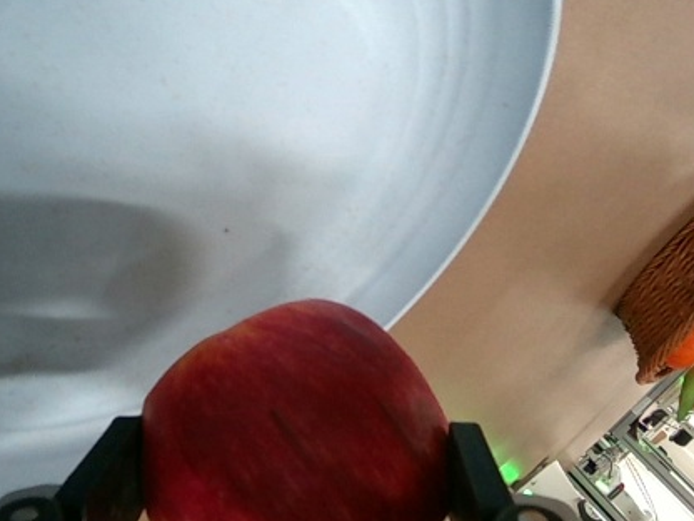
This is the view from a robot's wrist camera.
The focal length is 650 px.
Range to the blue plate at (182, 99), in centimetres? About 13.9 cm.
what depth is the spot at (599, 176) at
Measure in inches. 14.0 in from the camera.
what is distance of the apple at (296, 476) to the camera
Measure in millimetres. Maybe 119 mm.
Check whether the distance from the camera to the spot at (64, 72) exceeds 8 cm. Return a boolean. True
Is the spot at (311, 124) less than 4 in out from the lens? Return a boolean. False
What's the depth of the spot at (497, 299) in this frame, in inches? About 15.4 in.
